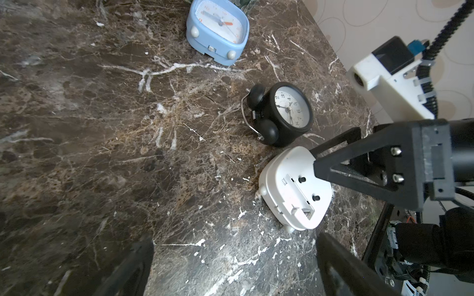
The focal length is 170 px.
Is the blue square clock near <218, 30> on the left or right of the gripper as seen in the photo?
Relative to the gripper, the blue square clock near <218, 30> is on the left.

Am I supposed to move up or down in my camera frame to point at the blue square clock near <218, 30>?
Seen from the hand camera, aiming at the blue square clock near <218, 30> calls for a shift up.

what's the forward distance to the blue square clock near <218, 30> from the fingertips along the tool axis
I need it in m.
The axial distance from the jaws to the blue square clock near <218, 30> is 0.225 meters.

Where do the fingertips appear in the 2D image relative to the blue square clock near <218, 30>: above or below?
In the 2D image, the fingertips are below the blue square clock near <218, 30>.

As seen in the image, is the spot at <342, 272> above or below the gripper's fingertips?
In the image, the spot at <342, 272> is below the gripper's fingertips.

